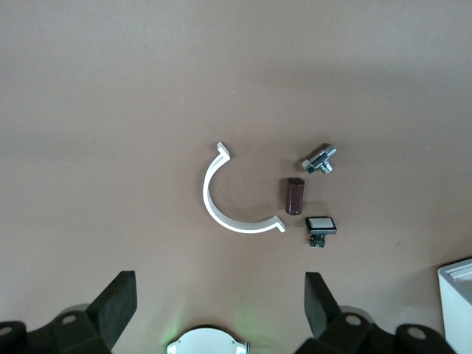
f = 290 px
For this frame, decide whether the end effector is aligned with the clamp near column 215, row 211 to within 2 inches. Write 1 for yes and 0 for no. 1
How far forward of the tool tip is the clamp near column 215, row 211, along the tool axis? About 34.6 centimetres.
